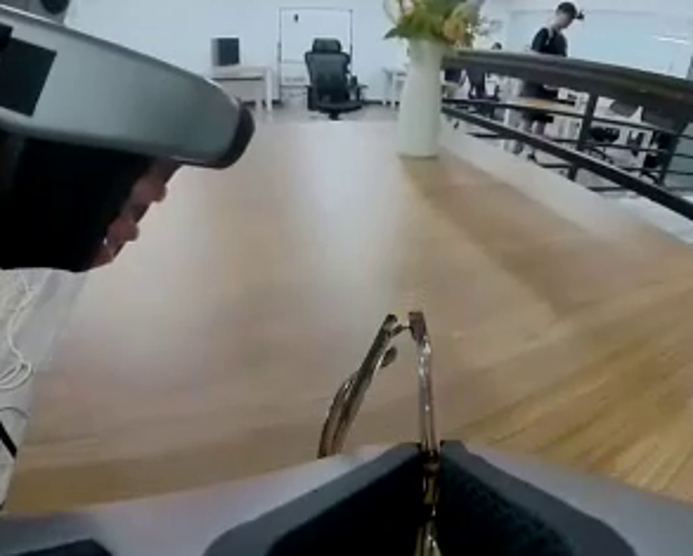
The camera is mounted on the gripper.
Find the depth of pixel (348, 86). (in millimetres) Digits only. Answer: 3797
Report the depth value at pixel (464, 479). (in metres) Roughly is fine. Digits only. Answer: 0.09
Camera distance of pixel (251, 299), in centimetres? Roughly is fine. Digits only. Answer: 32
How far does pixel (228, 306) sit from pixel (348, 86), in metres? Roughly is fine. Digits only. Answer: 4.11
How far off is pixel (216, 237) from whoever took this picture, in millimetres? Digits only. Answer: 417
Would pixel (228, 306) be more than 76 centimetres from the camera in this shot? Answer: no
